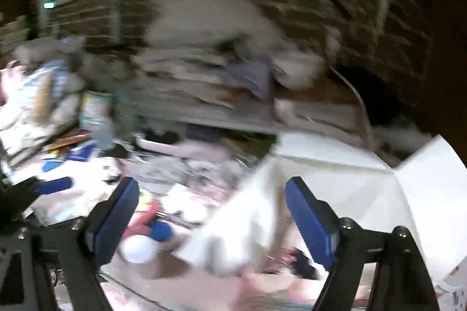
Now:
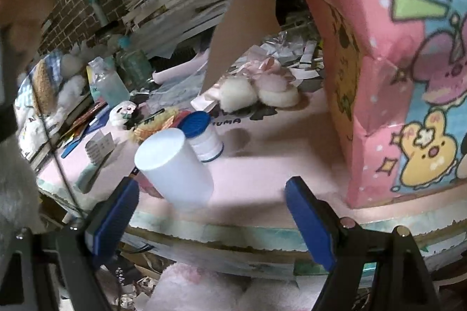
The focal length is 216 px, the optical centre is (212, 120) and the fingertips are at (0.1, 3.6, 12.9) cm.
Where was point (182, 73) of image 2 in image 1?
[163, 151]
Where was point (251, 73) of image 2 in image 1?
[211, 195]
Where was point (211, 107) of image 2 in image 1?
[175, 212]
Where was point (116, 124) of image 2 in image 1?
[99, 177]
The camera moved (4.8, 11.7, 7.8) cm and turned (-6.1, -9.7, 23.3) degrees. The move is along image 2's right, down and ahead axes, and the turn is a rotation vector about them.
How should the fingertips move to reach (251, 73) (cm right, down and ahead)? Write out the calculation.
In image 1: (211, 195)
Lens distortion: too large to triangulate
Depth by eye ≈ 23.1 cm
Right of the camera ≈ 4.2 cm
Down from the camera ≈ -5.2 cm
Offset = (right, down, depth) - fingertips = (4.2, -5.2, 23.1) - (0.1, 3.6, 12.9) = (4.1, -8.8, 10.2) cm
Would closing now pinch that exact spot? no
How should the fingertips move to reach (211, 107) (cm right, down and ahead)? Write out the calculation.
In image 1: (175, 212)
Lens distortion: too large to triangulate
Depth by eye ≈ 23.1 cm
Right of the camera = (x - centre x) × depth / focal length = (211 - 212) × 23.1 / 216 = -0.1 cm
Down from the camera = (y - centre y) × depth / focal length = (107 - 120) × 23.1 / 216 = -1.4 cm
Offset = (right, down, depth) - fingertips = (-0.1, -1.4, 23.1) - (0.1, 3.6, 12.9) = (-0.2, -5.0, 10.2) cm
Would closing now pinch that exact spot? no
